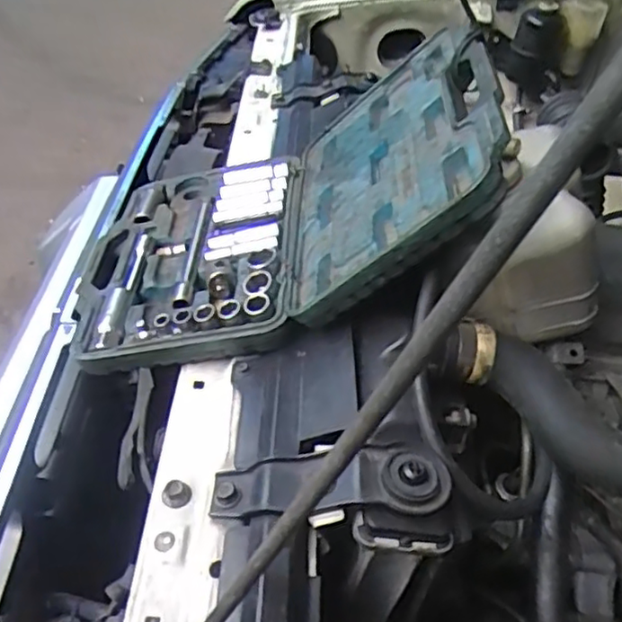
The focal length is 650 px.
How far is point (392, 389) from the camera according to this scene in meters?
0.18

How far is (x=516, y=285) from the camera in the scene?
0.48 metres

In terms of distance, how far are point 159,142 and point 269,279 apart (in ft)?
1.42

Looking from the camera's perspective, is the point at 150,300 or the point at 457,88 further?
the point at 150,300

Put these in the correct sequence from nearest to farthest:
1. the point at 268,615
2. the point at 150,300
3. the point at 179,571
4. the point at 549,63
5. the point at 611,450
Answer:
the point at 268,615, the point at 179,571, the point at 611,450, the point at 150,300, the point at 549,63

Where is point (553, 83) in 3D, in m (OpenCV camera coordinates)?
(0.405, -0.381, 1.088)

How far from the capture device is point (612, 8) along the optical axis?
107.1 cm

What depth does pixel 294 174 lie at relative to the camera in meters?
0.60

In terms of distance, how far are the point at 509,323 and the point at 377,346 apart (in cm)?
11.7

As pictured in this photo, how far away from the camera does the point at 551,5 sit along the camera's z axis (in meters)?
1.05

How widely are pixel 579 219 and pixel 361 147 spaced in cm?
18.4

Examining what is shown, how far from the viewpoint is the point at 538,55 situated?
111.8 cm

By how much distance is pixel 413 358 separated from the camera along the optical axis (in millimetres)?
170

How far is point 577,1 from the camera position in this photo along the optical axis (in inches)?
41.49

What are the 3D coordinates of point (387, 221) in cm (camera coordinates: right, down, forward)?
(5.5, -6.3, 46.2)

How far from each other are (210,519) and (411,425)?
13.9cm

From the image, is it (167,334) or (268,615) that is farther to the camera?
(167,334)

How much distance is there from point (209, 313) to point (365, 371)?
0.405 ft

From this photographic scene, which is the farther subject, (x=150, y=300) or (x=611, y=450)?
(x=150, y=300)

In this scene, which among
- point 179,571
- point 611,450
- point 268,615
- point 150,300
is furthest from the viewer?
point 150,300

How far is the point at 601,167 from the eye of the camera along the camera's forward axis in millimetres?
718

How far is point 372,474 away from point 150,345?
0.20 m

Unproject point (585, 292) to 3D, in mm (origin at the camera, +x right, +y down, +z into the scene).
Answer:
(209, -14, 495)
